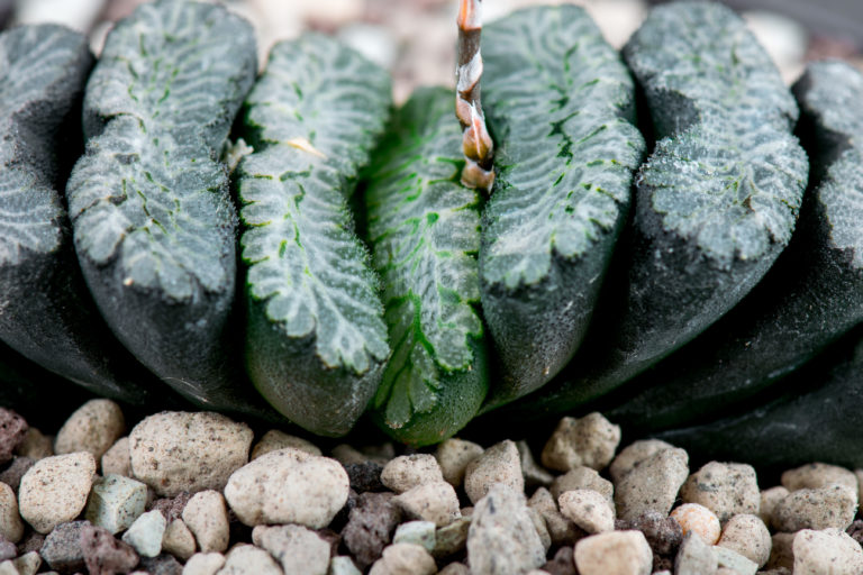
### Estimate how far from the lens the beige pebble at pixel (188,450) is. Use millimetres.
72 millimetres

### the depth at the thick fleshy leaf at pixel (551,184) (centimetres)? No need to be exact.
7 centimetres

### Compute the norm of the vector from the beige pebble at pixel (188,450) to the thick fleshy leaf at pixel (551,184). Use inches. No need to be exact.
1 inch

